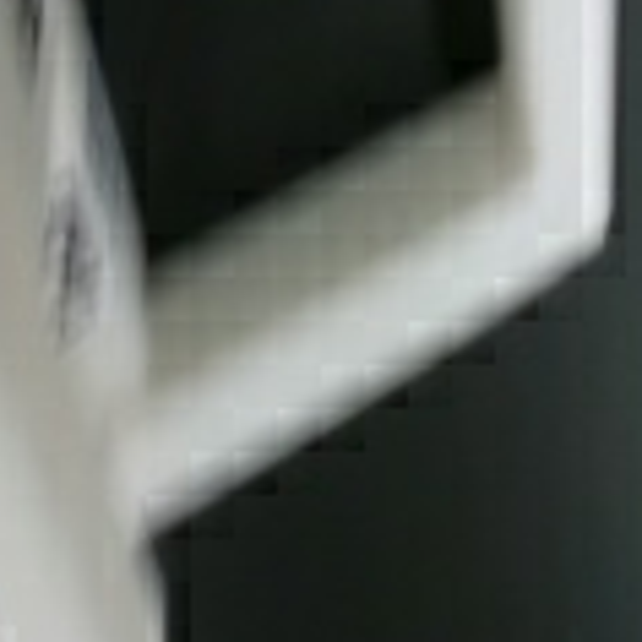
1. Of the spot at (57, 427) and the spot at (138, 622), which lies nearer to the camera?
The spot at (57, 427)
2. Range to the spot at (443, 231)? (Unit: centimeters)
About 24.4 centimetres
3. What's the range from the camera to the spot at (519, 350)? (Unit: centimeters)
About 30.6 centimetres
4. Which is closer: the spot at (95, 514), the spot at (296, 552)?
The spot at (95, 514)
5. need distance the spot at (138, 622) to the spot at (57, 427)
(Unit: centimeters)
About 4.1 centimetres
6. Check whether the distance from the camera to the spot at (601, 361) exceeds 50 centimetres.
Nope
